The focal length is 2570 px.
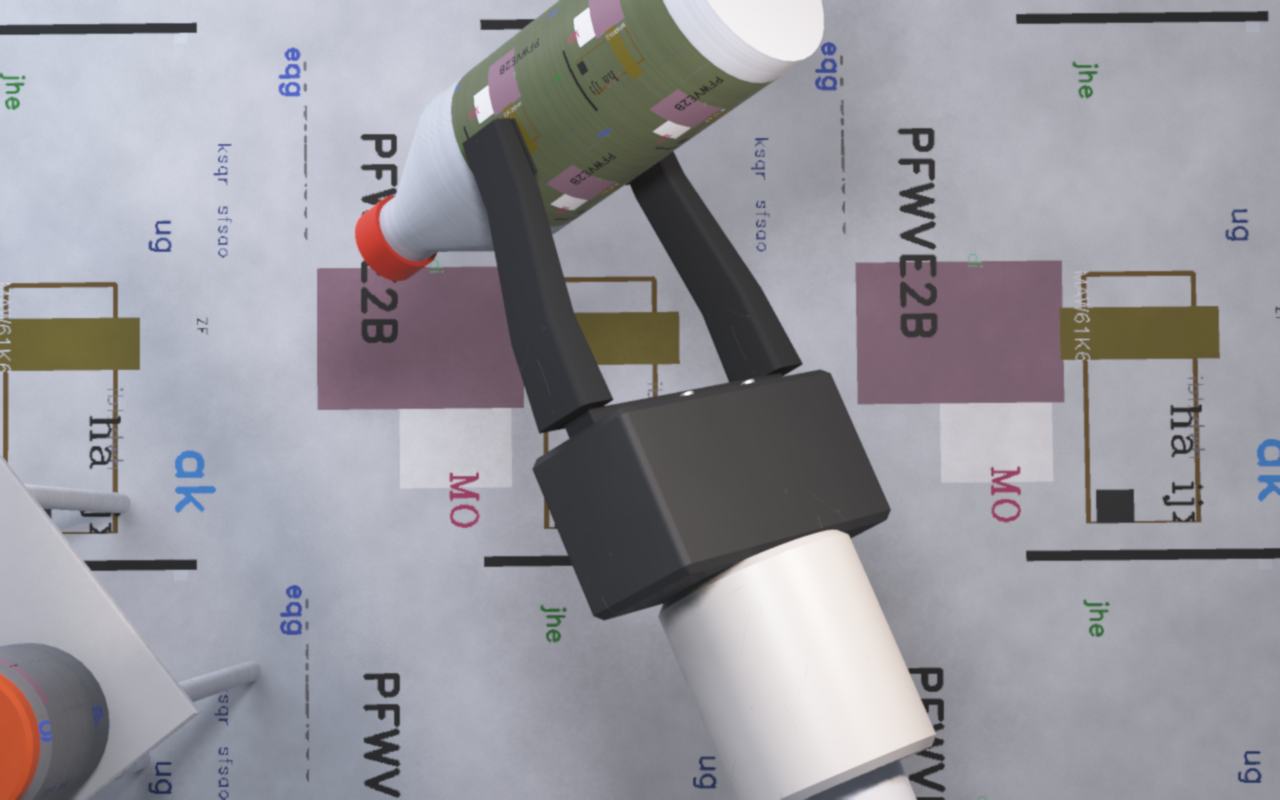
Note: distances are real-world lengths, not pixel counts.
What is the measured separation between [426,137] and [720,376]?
39.9 centimetres

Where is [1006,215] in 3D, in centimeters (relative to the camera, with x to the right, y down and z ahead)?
(18.5, -9.3, 129.7)

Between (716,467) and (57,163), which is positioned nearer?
(716,467)

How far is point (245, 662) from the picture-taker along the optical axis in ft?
4.17

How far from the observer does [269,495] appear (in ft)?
4.23

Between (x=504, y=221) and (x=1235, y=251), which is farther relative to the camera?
(x=1235, y=251)

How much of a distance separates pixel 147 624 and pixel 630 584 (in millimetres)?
507

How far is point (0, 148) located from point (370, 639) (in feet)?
1.02

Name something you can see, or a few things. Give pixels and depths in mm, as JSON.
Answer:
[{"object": "bottle", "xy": [583, 110], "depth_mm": 872}]

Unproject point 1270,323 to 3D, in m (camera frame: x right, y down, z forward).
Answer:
(0.317, -0.038, 1.294)

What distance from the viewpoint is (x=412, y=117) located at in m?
1.30

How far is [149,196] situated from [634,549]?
54.1cm

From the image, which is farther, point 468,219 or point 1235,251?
point 1235,251

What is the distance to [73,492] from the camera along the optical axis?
1166mm

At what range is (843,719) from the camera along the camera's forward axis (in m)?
0.84

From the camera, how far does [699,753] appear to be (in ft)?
4.21

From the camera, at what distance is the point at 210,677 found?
1.15m

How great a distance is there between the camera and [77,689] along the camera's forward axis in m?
1.00
